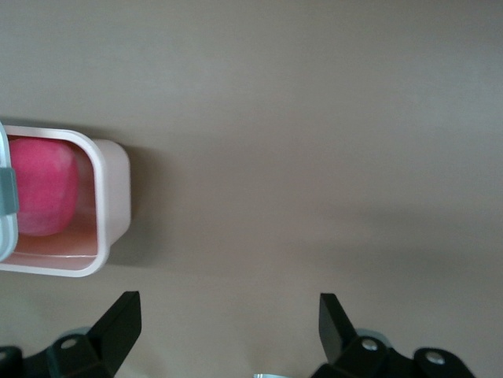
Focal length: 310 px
1. If I'm the end effector, what's the offset to the lid from my fingertips (cm)?
Move 33.2 cm left, 0.9 cm up and 27.0 cm forward.
